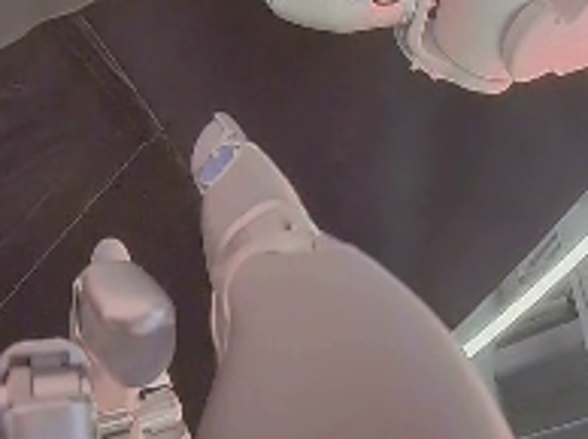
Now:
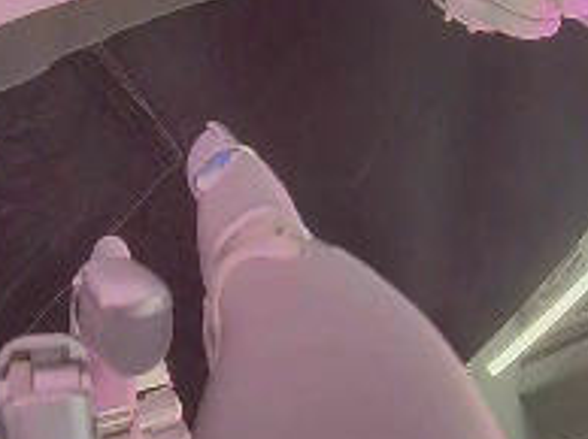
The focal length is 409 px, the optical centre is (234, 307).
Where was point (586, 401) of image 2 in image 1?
[560, 384]
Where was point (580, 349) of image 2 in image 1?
[555, 334]
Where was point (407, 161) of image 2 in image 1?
[385, 140]
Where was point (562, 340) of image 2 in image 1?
[537, 324]
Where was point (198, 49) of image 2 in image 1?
[179, 22]
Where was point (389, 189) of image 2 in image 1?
[367, 166]
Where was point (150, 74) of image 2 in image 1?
[130, 45]
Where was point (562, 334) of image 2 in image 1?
[537, 318]
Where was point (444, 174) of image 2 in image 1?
[421, 153]
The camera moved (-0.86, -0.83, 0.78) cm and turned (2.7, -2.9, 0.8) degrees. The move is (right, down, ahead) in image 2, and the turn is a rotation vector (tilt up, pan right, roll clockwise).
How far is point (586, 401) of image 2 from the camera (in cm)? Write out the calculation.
Same point in image 1: (560, 384)
Lens distortion: too large to triangulate
Estimated depth ≈ 230.8 cm
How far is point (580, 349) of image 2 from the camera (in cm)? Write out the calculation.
Same point in image 1: (555, 334)
Lens distortion: too large to triangulate
Estimated depth ≈ 257.2 cm
